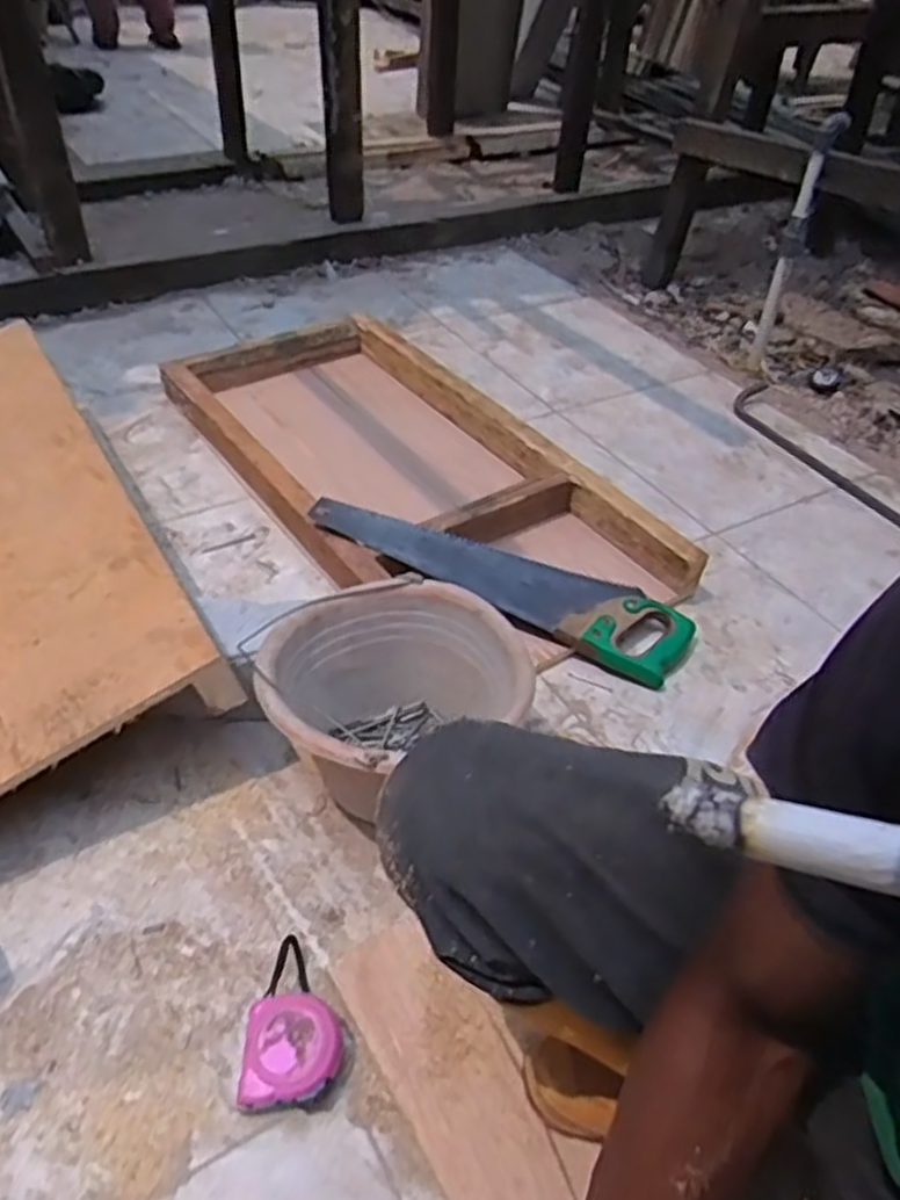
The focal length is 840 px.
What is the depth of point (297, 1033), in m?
0.67
